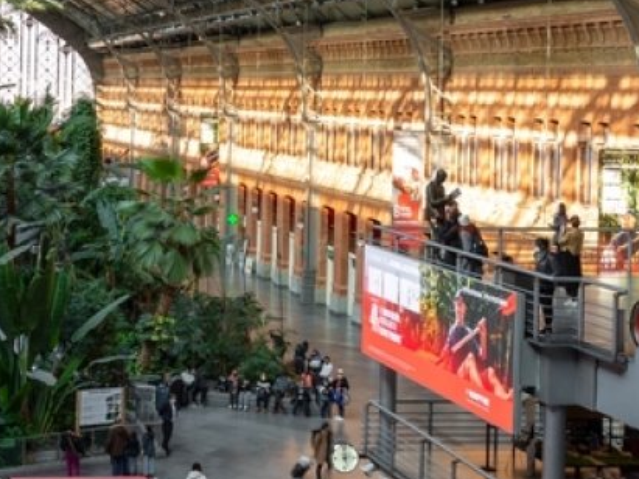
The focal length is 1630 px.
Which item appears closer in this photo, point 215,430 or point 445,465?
point 445,465

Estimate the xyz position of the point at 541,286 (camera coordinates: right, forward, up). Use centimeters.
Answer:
(239, 1777, -51)

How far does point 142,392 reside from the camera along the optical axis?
3005cm

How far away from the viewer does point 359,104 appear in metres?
49.8

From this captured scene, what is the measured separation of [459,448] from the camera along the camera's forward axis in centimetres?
2242

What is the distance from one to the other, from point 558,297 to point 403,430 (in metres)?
5.51

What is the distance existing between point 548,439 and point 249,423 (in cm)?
1627

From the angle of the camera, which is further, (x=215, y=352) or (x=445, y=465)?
(x=215, y=352)

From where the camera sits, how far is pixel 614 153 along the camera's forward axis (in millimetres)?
28185

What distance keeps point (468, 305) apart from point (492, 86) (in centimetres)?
2199

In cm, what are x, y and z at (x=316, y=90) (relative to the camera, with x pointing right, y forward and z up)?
(-11, 5432, 496)

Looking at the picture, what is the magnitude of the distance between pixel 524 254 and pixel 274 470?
677cm

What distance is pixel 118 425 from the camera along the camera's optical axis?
90.1ft

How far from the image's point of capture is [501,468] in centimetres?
2151

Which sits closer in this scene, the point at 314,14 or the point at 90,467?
the point at 90,467

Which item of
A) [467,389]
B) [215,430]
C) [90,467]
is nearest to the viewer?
[467,389]

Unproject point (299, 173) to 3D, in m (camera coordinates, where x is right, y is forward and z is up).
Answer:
(-0.70, 55.67, 2.26)

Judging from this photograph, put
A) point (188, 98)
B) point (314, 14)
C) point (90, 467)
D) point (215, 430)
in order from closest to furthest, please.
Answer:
point (90, 467)
point (215, 430)
point (314, 14)
point (188, 98)

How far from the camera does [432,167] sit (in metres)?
40.6

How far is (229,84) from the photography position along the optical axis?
65883mm

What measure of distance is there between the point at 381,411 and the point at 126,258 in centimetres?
1507

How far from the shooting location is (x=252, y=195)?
6374cm

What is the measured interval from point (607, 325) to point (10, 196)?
55.8 ft
